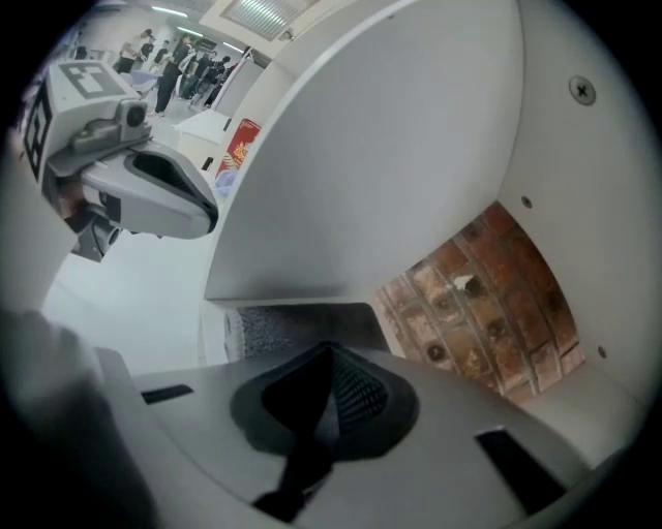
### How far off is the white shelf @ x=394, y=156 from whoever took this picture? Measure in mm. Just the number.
52

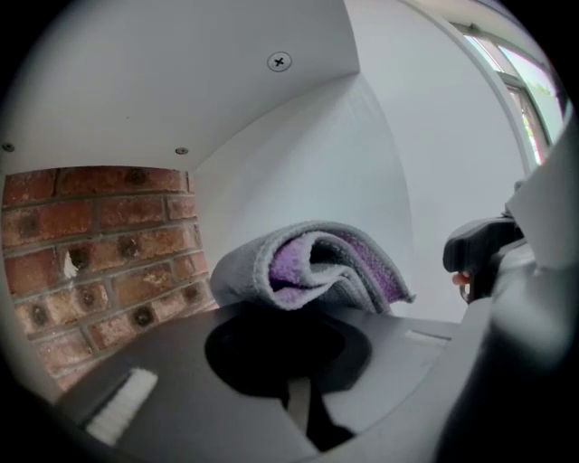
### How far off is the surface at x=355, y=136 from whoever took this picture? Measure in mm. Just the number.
70

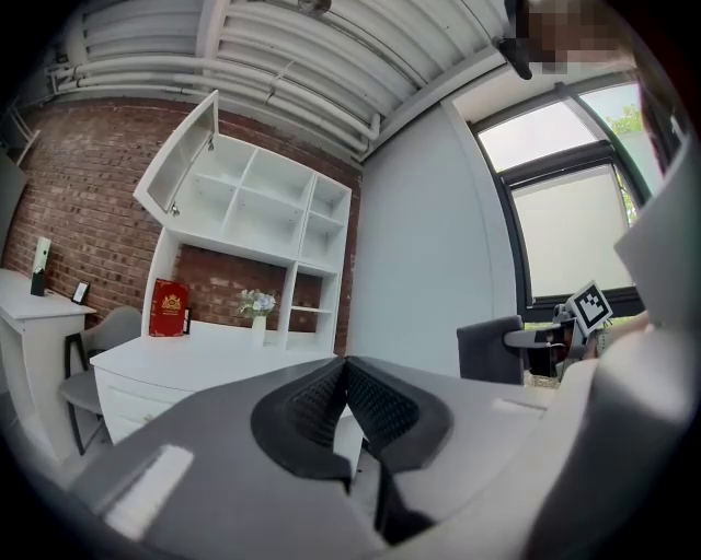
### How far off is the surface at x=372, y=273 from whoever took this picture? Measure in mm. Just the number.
1282

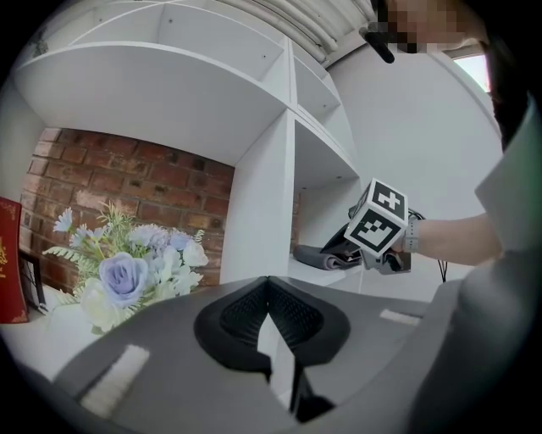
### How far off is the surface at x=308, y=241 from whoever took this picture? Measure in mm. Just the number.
424

